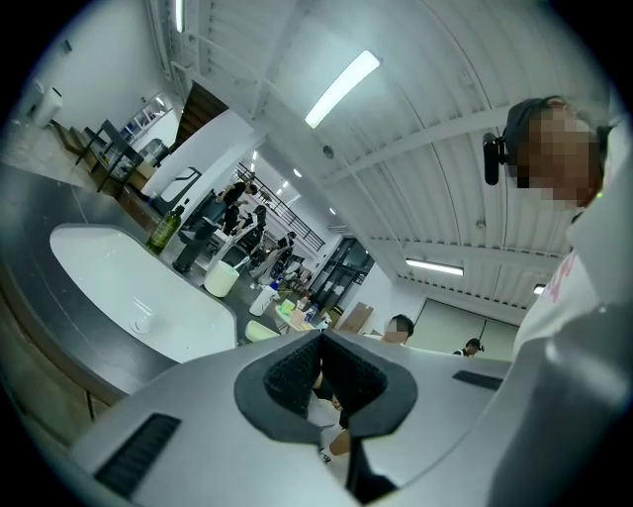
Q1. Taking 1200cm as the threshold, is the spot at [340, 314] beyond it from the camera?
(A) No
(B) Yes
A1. (A) No

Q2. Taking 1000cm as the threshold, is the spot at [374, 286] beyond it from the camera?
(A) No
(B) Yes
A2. (A) No

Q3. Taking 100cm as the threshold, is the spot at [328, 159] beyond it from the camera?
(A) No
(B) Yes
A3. (B) Yes

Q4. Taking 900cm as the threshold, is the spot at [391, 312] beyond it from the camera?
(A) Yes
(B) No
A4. (B) No

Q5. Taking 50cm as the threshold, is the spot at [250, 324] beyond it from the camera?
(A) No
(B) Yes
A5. (A) No

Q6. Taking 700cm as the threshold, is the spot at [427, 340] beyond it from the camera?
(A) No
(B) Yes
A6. (A) No

